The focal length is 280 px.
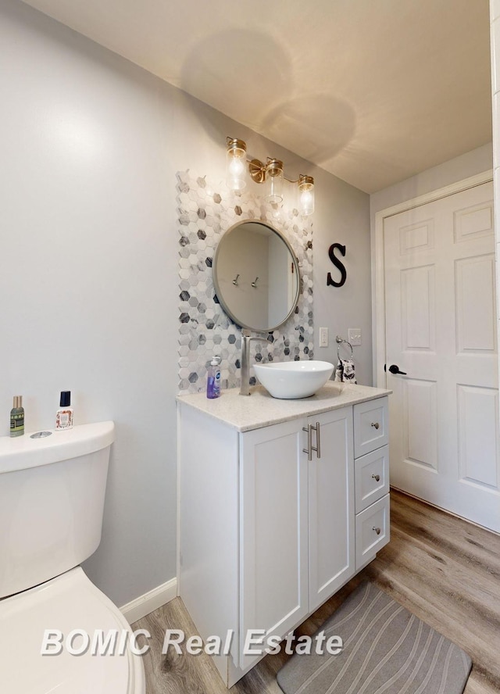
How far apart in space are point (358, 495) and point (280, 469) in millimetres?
532

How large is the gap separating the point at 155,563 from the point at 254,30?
7.13 feet

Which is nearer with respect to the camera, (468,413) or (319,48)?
(319,48)

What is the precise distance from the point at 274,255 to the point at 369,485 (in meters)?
1.27

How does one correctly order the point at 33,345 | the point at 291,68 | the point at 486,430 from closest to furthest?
the point at 33,345, the point at 291,68, the point at 486,430

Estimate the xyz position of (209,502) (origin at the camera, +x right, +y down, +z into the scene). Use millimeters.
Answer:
(-147, 567, 1019)

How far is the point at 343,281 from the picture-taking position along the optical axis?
198 centimetres

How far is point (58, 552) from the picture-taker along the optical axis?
2.79ft

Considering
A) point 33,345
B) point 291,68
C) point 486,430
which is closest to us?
point 33,345

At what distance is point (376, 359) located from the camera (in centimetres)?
222

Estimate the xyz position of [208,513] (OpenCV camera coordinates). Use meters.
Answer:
(-0.15, 0.62, 1.03)

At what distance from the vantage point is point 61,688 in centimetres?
55

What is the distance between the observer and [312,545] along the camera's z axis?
41.8 inches

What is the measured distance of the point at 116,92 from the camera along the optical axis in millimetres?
1116

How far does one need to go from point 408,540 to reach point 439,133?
233 cm

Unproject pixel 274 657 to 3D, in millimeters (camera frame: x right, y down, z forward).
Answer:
(91, 1153, 1034)

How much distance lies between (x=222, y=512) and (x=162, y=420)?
1.53ft

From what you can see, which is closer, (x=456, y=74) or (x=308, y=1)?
(x=308, y=1)

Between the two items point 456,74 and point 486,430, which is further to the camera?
point 486,430

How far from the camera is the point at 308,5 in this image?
3.18 ft

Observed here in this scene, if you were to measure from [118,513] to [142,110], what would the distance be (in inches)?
65.6

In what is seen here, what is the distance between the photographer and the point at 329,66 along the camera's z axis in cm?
118

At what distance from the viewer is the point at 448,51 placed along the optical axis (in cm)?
113
